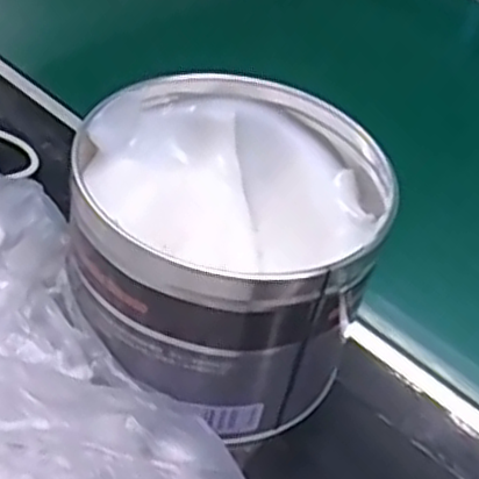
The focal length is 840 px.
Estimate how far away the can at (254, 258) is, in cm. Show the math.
Edge pixels: (233, 74), (233, 444)
True span ≈ 15.9 cm
Apparent span = 444 - 74 = 370 px
Depth = focal length * true span / apparent span = 840 * 15.9 / 370 = 36.1 cm
